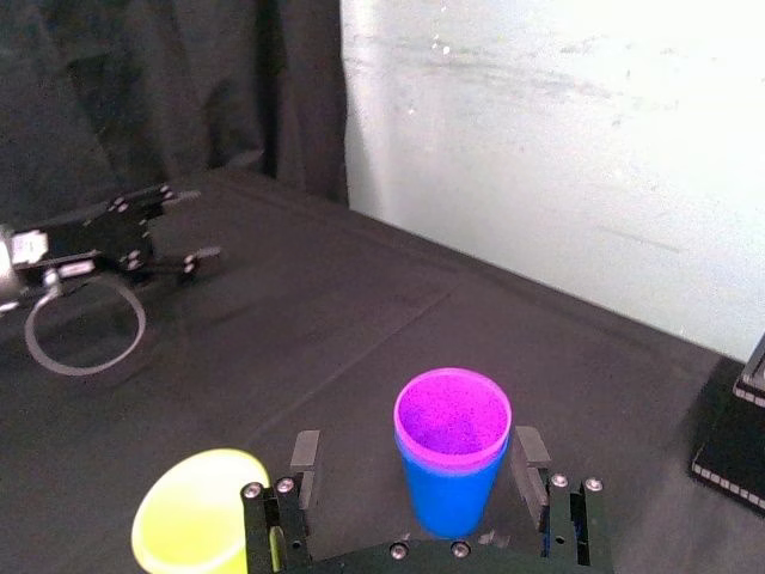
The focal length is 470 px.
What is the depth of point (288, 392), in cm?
40.5
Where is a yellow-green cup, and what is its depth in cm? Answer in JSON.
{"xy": [197, 524], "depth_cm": 25.0}
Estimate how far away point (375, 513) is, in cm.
31.1
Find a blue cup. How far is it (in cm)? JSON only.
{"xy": [448, 495], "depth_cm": 25.6}
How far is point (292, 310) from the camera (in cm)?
50.3
